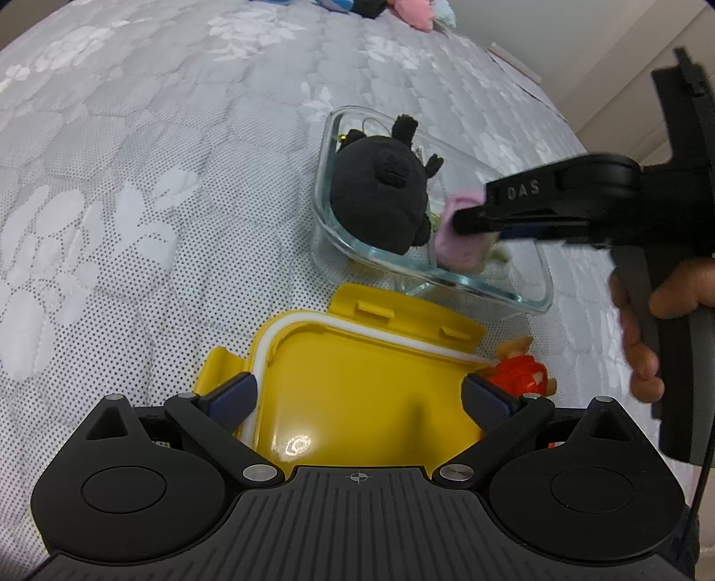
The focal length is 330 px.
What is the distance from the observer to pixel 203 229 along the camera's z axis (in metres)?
0.186

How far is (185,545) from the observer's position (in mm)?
37

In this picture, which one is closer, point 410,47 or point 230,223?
point 230,223

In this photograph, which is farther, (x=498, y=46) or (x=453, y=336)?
(x=498, y=46)

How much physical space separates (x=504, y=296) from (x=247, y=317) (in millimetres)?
160

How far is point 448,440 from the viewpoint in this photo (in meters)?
0.195

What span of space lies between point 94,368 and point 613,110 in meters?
1.854

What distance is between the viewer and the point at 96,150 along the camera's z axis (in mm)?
171

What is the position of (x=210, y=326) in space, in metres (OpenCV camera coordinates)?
(-0.080, 0.016, 0.169)

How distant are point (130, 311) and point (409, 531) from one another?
0.169 m

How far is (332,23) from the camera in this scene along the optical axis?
43.8 cm

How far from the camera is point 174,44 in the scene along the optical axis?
255 mm

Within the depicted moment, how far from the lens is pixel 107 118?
184 mm

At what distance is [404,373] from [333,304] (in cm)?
6.1

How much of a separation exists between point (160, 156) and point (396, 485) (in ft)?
0.799

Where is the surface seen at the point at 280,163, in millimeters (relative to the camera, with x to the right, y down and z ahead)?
(-60, -102, 239)

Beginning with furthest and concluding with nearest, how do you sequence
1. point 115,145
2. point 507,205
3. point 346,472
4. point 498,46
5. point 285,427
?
point 498,46 > point 115,145 > point 285,427 > point 507,205 > point 346,472

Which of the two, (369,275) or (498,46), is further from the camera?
(498,46)

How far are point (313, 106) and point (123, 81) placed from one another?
195 mm

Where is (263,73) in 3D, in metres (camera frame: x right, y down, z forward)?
(-0.100, -0.233, 0.284)

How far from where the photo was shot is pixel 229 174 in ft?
0.699

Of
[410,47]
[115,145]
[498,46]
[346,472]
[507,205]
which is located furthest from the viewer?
[498,46]

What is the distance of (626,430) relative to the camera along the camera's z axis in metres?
0.064
